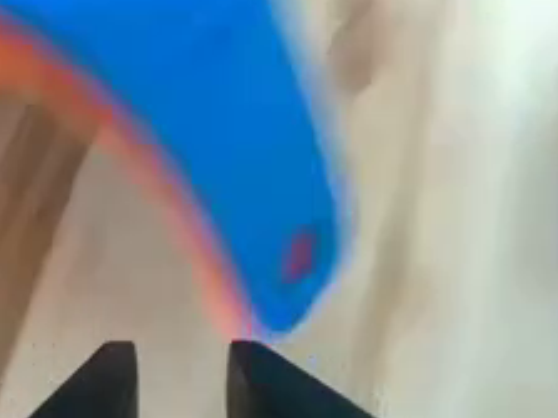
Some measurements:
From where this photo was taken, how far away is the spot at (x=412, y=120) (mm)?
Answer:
About 246 mm from the camera.
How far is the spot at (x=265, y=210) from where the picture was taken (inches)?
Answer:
5.2 in or so.
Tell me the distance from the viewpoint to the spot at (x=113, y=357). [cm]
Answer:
9.7 cm or so.
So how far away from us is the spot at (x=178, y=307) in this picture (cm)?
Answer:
The spot at (x=178, y=307) sits about 18.0 cm away.
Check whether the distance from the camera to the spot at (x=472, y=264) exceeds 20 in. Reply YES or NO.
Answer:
NO
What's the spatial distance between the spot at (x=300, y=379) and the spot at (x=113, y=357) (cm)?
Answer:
Looks like 2.3 cm.
